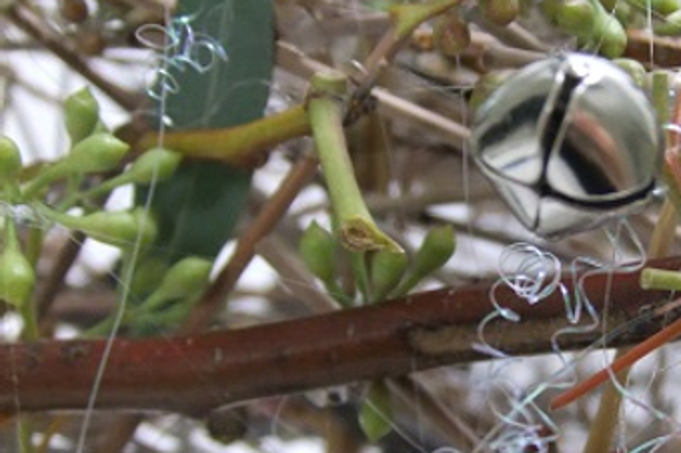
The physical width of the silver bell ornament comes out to 16mm.
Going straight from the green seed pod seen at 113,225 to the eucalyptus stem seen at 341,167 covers 29mm.
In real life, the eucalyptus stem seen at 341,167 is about 18mm long.
